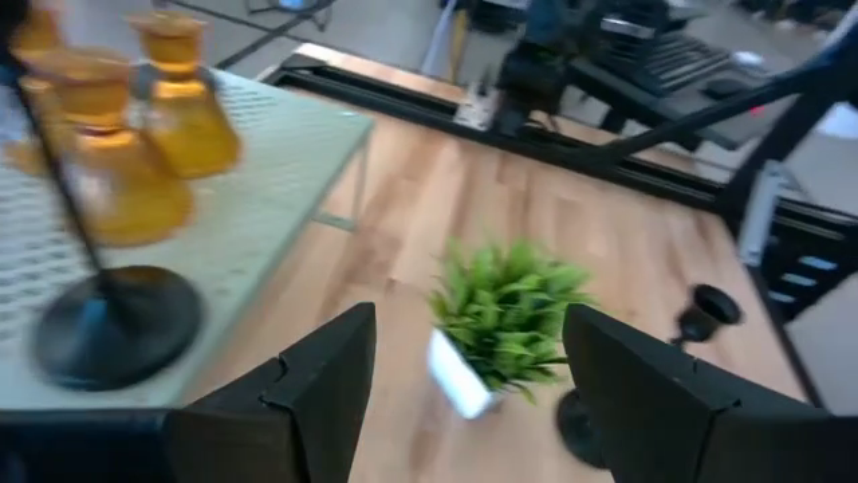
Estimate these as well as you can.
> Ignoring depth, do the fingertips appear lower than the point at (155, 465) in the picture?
no
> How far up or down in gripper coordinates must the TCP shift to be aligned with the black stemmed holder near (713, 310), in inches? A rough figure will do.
down by 3 in
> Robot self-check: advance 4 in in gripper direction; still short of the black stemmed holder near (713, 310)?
yes
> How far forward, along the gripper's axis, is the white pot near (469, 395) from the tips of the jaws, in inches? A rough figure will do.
7 in
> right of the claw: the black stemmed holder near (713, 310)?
yes
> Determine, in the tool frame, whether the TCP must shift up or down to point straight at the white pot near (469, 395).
down
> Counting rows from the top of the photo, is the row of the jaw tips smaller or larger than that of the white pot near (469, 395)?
smaller
